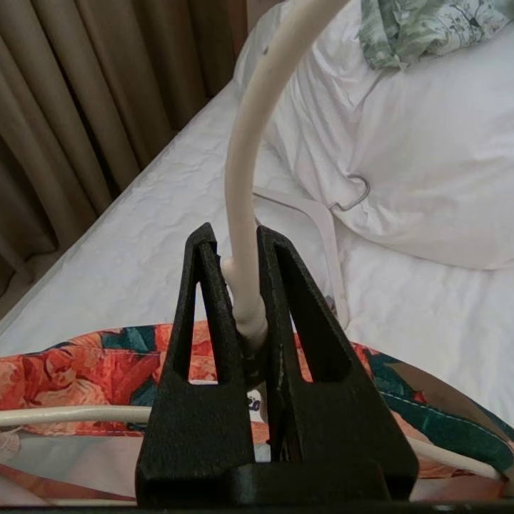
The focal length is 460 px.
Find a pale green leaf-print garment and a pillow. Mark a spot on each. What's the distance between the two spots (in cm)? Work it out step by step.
Pale green leaf-print garment: pixel (412, 29), depth ≈ 80.1 cm
Pillow: pixel (500, 138), depth ≈ 78.0 cm
Difference across the image ≈ 24.2 cm
Depth difference = 80.1 − 78.0 = 2.1 cm
Distance = √(difference across the image² + depth difference²) = √(24.2² + 2.1²) = 24.3 cm
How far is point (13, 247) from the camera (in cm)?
172.5
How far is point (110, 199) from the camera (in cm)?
183.6
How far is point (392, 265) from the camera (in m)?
0.939
